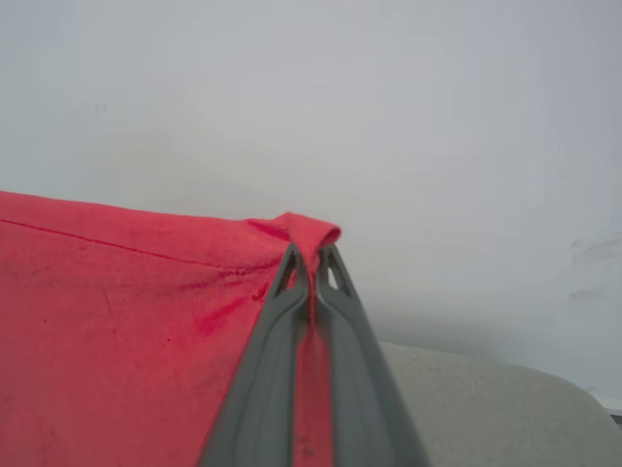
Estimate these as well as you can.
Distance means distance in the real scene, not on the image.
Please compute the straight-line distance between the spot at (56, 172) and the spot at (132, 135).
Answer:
~20.0 cm
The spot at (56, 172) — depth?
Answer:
~54.4 cm
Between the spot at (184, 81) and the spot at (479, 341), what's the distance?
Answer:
~66.7 cm
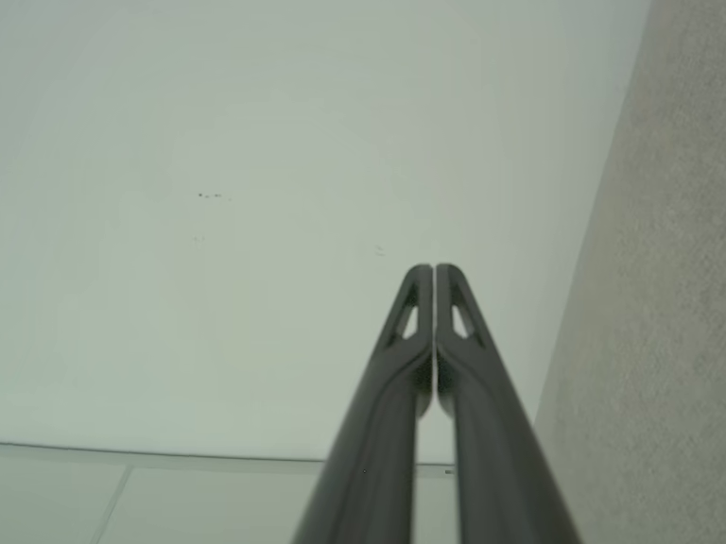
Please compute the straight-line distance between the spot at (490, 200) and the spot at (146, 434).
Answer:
~86.1 cm
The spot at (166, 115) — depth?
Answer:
~65.8 cm
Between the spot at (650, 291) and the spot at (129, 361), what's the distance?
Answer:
~96.3 cm
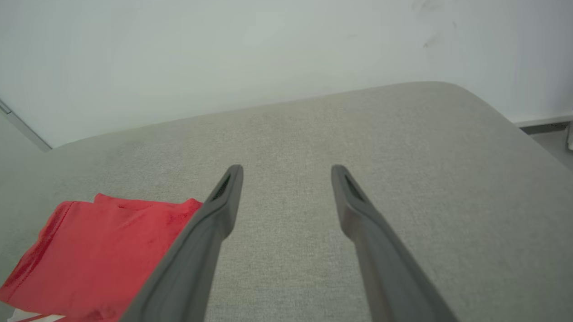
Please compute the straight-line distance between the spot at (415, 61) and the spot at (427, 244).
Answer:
~55.5 cm
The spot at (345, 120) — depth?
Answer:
~38.1 cm
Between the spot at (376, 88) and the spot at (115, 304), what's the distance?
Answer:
~54.8 cm
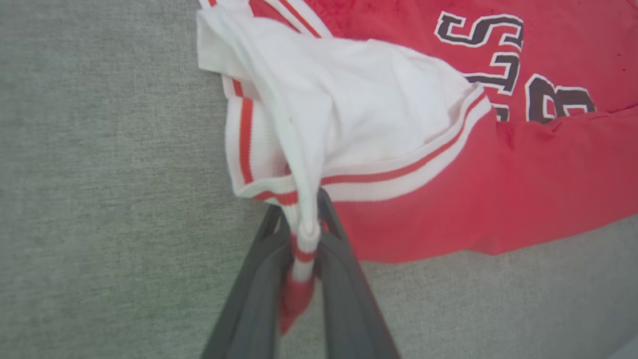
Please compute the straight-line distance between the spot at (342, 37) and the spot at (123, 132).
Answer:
~11.8 cm
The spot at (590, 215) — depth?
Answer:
~18.8 cm
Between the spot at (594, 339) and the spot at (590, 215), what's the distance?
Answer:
~10.4 cm
